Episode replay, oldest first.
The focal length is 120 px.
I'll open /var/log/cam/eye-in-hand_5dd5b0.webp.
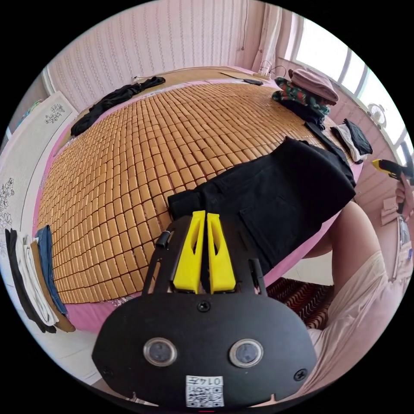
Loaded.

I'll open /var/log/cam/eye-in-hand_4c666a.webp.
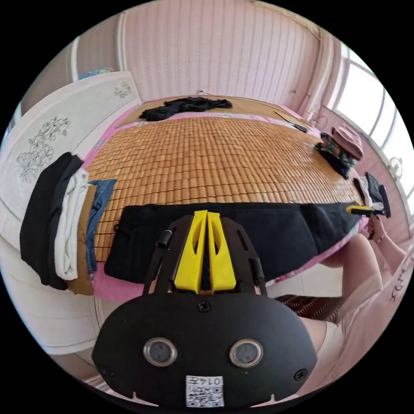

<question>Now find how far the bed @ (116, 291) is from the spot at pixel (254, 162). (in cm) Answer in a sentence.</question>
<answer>As the crow flies, the spot at pixel (254, 162) to the bed @ (116, 291) is 80.3 cm.</answer>
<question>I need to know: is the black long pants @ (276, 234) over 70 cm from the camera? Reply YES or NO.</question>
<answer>NO</answer>
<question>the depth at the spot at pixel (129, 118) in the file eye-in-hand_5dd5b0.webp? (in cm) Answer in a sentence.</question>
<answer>The image puts the spot at pixel (129, 118) in the file eye-in-hand_5dd5b0.webp at a depth of 46.2 cm.</answer>
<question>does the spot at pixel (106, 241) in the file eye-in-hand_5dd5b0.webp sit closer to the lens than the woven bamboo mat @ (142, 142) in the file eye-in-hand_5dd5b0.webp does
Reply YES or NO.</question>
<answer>YES</answer>
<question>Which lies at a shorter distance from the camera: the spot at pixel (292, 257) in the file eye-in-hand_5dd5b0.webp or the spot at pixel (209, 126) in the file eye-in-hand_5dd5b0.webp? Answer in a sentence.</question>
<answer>Out of the spot at pixel (292, 257) in the file eye-in-hand_5dd5b0.webp and the spot at pixel (209, 126) in the file eye-in-hand_5dd5b0.webp, closest to the camera is the spot at pixel (292, 257) in the file eye-in-hand_5dd5b0.webp.</answer>
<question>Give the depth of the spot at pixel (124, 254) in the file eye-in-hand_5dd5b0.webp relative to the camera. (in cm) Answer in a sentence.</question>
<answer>The estimated depth of the spot at pixel (124, 254) in the file eye-in-hand_5dd5b0.webp from the camera is 25.0 cm.</answer>
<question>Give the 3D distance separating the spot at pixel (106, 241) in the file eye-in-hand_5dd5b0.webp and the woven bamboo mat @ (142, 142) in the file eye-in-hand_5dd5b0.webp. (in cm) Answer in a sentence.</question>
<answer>Taking depth into account, the spot at pixel (106, 241) in the file eye-in-hand_5dd5b0.webp and the woven bamboo mat @ (142, 142) in the file eye-in-hand_5dd5b0.webp are 36.9 cm apart.</answer>
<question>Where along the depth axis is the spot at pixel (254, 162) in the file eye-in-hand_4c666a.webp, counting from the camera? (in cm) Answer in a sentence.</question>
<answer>The depth at the spot at pixel (254, 162) in the file eye-in-hand_4c666a.webp is 57.4 cm.</answer>
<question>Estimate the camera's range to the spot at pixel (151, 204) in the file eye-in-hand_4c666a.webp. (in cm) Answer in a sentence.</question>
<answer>Relative to the camera, the spot at pixel (151, 204) in the file eye-in-hand_4c666a.webp sits at a depth of 42.0 cm.</answer>
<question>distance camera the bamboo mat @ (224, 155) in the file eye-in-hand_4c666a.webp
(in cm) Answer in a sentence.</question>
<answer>Looking through the camera, the bamboo mat @ (224, 155) in the file eye-in-hand_4c666a.webp is about 58.6 cm away.</answer>
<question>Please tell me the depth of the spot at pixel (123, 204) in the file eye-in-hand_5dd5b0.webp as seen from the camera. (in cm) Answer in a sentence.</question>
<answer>The depth at the spot at pixel (123, 204) in the file eye-in-hand_5dd5b0.webp is 29.3 cm.</answer>
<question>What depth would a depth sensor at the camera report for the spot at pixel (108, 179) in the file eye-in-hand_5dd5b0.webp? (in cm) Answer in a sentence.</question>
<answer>The range from the camera to the spot at pixel (108, 179) in the file eye-in-hand_5dd5b0.webp is 32.6 cm.</answer>
